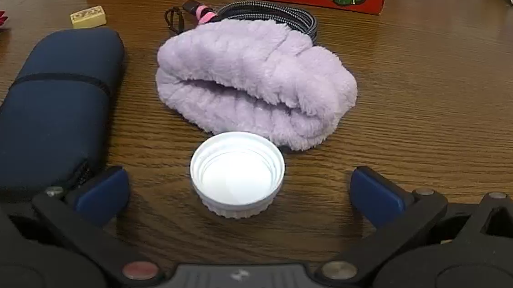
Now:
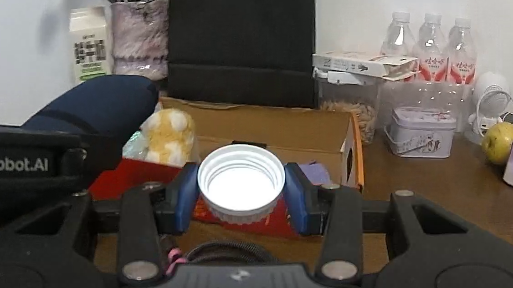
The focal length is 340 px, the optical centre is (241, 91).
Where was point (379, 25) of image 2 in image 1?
out of view
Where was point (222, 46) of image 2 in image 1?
out of view
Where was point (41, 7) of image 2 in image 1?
out of view
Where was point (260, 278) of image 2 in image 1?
on the gripper
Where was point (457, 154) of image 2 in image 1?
out of view
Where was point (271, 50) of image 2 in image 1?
out of view
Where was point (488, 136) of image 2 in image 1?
out of view
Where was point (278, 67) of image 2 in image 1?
out of view
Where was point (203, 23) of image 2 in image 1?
out of view
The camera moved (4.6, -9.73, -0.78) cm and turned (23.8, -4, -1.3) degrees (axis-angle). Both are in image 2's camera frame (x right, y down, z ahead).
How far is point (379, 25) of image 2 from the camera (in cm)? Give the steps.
Same point in image 1: out of view, so can't triangulate
Estimated depth ≈ 57.9 cm
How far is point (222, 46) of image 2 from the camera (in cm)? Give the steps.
Same point in image 1: out of view, so can't triangulate
Estimated depth ≈ 55.0 cm
